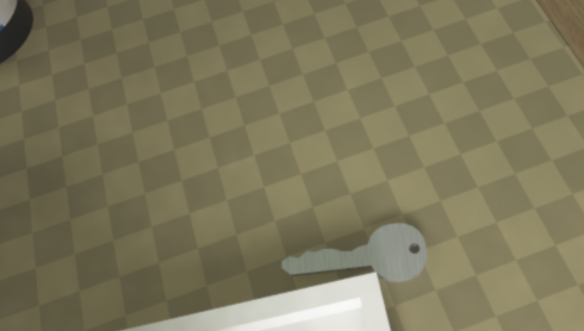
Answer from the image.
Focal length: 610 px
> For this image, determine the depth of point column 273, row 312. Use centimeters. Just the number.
20.9
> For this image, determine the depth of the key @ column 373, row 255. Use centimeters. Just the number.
22.5
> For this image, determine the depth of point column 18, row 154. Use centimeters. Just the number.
27.7
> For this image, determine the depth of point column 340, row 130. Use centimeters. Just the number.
25.6
